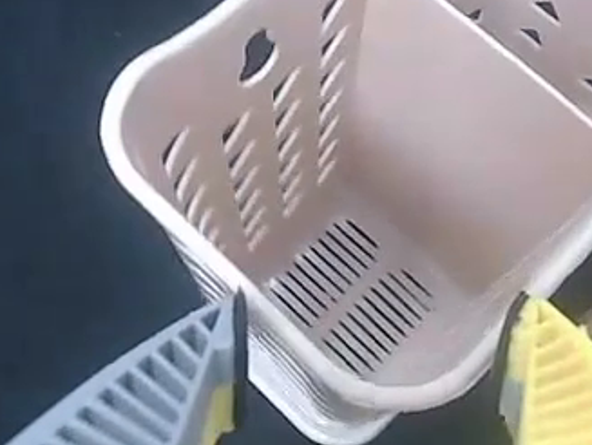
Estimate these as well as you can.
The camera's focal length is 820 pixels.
farther object (the spot at pixel [393, 313] | the spot at pixel [549, 426]) - the spot at pixel [393, 313]
depth to the spot at pixel [180, 431] - 98 millimeters
real distance the spot at pixel [549, 426] to the spot at pixel [129, 217] - 225 millimeters
the spot at pixel [310, 317] z distance from camera - 301 millimeters
depth at the spot at pixel [87, 158] - 301 millimeters
lens-to-spot at pixel [129, 217] distance - 302 millimeters
